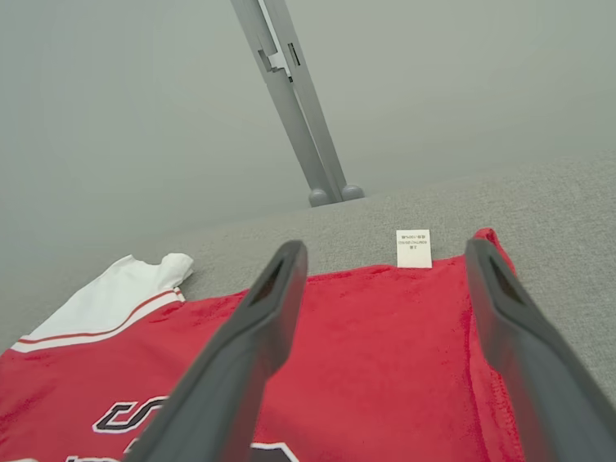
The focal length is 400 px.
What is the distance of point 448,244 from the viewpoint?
318 millimetres

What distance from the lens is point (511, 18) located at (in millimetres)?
547

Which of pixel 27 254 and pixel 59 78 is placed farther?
pixel 27 254

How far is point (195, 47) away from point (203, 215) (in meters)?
0.339

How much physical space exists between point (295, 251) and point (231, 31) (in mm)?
654

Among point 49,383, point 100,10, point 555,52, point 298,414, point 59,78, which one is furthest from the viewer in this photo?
point 59,78

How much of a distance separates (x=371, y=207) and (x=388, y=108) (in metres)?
0.312

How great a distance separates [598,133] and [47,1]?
3.074 ft

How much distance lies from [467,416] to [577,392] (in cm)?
15.5

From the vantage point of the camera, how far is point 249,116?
739 mm

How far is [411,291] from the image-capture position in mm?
283

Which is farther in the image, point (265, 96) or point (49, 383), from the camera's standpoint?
point (265, 96)

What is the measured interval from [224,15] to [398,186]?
409 mm

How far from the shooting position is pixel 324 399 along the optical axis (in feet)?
0.780

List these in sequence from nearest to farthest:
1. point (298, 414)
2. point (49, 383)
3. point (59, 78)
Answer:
1. point (298, 414)
2. point (49, 383)
3. point (59, 78)

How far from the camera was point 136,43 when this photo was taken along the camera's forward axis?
0.704 metres

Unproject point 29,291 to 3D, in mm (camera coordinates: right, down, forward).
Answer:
(-335, 73, 540)

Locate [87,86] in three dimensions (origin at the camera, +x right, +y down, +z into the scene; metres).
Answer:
(-0.389, -0.259, 0.768)

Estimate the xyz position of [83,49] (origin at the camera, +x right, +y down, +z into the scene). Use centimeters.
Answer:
(-37.7, -30.9, 72.9)

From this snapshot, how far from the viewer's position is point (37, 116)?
827 mm

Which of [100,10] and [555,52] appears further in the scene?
[100,10]

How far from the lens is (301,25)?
0.622 metres

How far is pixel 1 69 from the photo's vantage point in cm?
78.1
